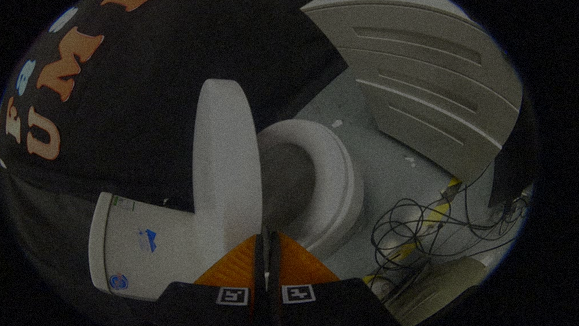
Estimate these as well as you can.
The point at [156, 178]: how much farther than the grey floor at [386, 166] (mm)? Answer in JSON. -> {"estimate_mm": 257}
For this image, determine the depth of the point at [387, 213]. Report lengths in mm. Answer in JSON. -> {"estimate_mm": 595}
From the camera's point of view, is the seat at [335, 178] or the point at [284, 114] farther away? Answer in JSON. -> {"estimate": "point at [284, 114]"}
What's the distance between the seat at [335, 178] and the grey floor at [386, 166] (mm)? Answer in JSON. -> {"estimate_mm": 472}
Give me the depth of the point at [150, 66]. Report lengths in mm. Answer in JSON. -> {"estimate_mm": 521}
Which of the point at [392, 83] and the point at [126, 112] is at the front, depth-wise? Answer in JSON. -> {"estimate": "point at [392, 83]"}
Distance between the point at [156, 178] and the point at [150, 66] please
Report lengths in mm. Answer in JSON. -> {"estimate_mm": 746}
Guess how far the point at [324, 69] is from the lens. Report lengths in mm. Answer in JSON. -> {"estimate_mm": 984}
